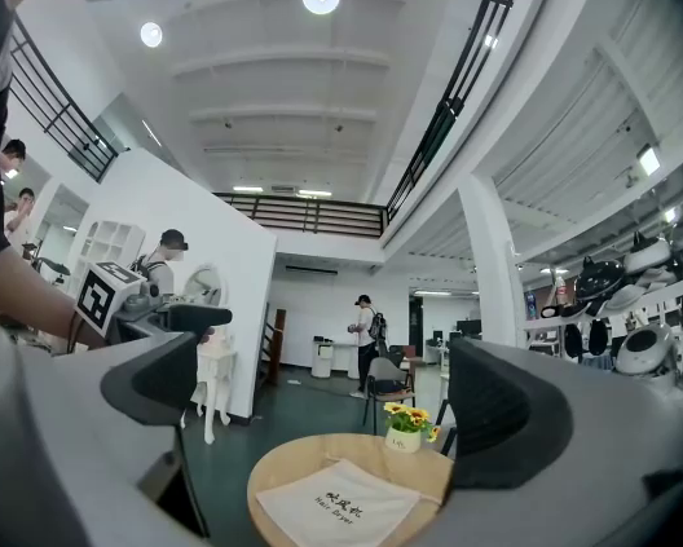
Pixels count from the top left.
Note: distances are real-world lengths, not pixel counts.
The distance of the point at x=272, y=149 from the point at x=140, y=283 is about 6.22 m.
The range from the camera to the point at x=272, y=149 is 4.89 m.
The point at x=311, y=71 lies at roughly 2.83 m from the camera.
